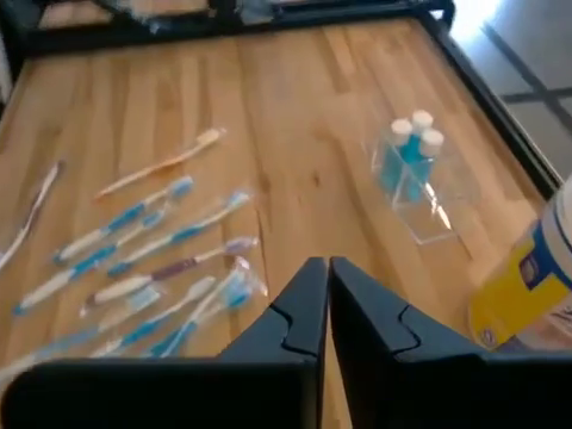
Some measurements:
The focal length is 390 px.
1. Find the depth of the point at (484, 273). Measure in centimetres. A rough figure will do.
42 centimetres.
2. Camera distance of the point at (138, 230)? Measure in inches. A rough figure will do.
18 inches.
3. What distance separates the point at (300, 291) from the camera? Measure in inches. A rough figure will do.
3 inches.
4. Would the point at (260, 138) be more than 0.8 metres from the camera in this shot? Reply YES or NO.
NO.
